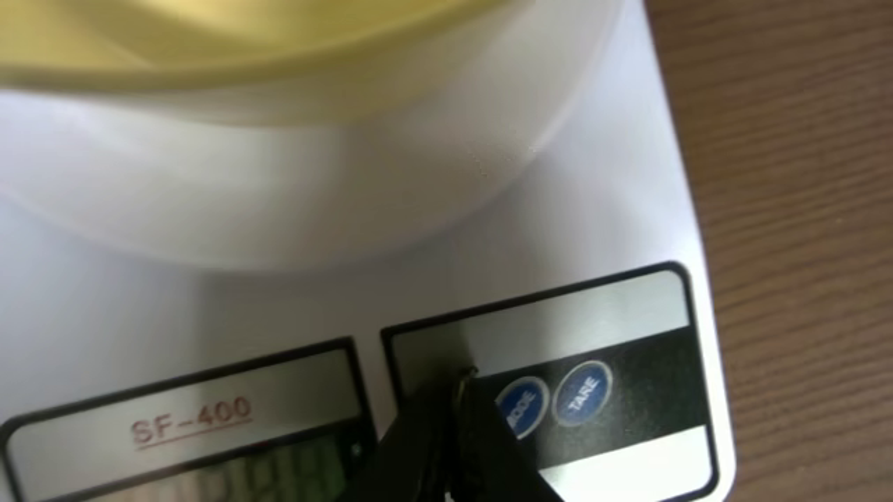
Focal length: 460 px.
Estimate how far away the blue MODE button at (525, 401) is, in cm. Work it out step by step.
Real span ≈ 1.1 cm
Edges: (512, 382), (539, 423)
Span in pixels = sqrt((539 - 512)^2 + (423 - 382)^2) = 49 px
Distance = focal length * real span / span in pixels = 460 * 1.1 / 49 = 10.3 cm
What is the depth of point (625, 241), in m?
0.098
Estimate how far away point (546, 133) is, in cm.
9.3
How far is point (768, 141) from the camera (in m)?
0.126
